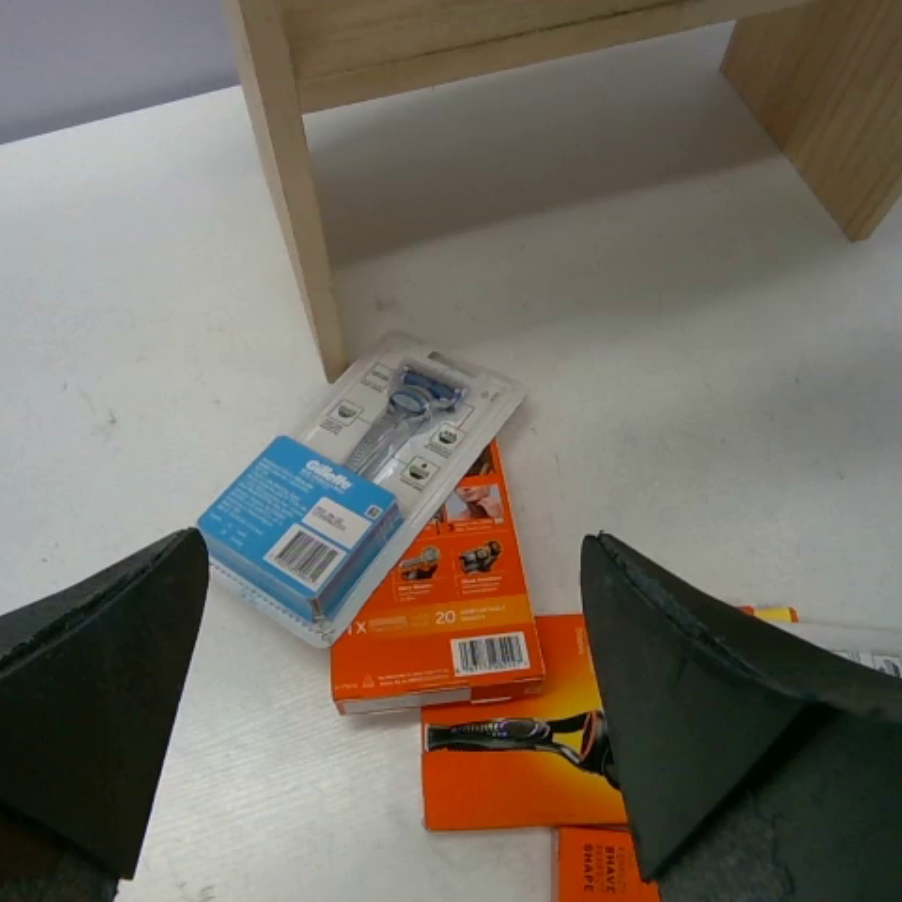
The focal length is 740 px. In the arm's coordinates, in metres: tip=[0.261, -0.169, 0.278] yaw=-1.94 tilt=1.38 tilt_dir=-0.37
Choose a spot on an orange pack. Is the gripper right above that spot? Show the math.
Orange pack: pixel (527, 762)
Going straight down, the gripper lands at: (416, 725)
Offset right in the picture ~ 0.053 m
Offset up in the picture ~ -0.016 m
Picture right, in the arm's axes = (cos(yaw), sin(yaw)) = (cos(-1.94), sin(-1.94)) = (-0.361, -0.933)
Picture up, in the arm's axes = (-sin(yaw), cos(yaw)) = (0.933, -0.361)
Move = offset right * picture right + offset up * picture up = 0.053 * (-0.361, -0.933) + (-0.016) * (0.933, -0.361) = (-0.034, -0.044) m
New position = tip + move = (0.261, -0.169) + (-0.034, -0.044) = (0.227, -0.213) m
Length of the move = sqrt((-0.034)**2 + (-0.044)**2) = 0.056 m
Lined up (within 0.02 m)? 0.056 >= 0.02, so no
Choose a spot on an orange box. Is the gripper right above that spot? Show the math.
Orange box: pixel (444, 634)
Going straight down, the gripper lands at: (416, 725)
Offset right in the picture ~ 0.013 m
Offset up in the picture ~ 0.037 m
Picture right, in the arm's axes = (cos(yaw), sin(yaw)) = (cos(-1.94), sin(-1.94)) = (-0.361, -0.933)
Picture up, in the arm's axes = (-sin(yaw), cos(yaw)) = (0.933, -0.361)
Move = offset right * picture right + offset up * picture up = 0.013 * (-0.361, -0.933) + 0.037 * (0.933, -0.361) = (0.030, -0.025) m
New position = tip + move = (0.261, -0.169) + (0.030, -0.025) = (0.291, -0.194) m
Length of the move = sqrt(0.030**2 + (-0.025)**2) = 0.039 m
Lined up (within 0.02 m)? 0.039 >= 0.02, so no
